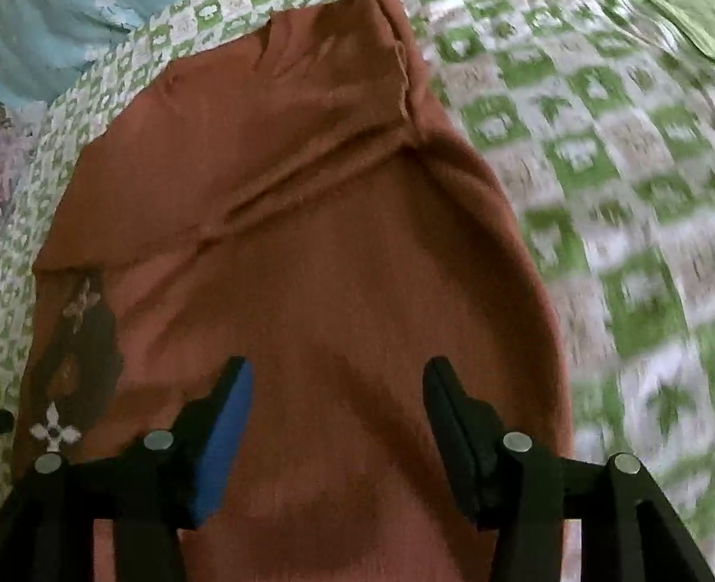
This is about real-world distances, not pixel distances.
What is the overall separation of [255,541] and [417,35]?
375 millimetres

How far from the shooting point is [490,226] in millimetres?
177

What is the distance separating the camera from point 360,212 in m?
0.22

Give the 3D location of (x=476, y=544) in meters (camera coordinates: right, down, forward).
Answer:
(0.048, 0.101, 0.127)

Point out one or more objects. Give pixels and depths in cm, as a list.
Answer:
- rust-orange small sweater (309, 226): 23.4 cm
- green-and-white checked bedspread (628, 162): 17.4 cm

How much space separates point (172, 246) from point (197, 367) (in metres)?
0.11

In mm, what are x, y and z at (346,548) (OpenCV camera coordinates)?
(-3, 111, 144)

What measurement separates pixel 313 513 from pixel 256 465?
0.04 m

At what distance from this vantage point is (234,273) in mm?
248

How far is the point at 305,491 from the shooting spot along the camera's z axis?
0.17 meters

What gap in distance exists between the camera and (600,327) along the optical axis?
149 mm

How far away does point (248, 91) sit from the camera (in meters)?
0.34

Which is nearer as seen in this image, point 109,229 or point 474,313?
point 474,313

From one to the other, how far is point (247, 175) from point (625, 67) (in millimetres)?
296

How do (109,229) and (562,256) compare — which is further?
(109,229)

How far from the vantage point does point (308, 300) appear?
8.24 inches

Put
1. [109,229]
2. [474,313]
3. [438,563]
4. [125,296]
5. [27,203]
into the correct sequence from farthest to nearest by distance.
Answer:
[27,203], [109,229], [125,296], [474,313], [438,563]

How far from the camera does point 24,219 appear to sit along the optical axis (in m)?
0.47
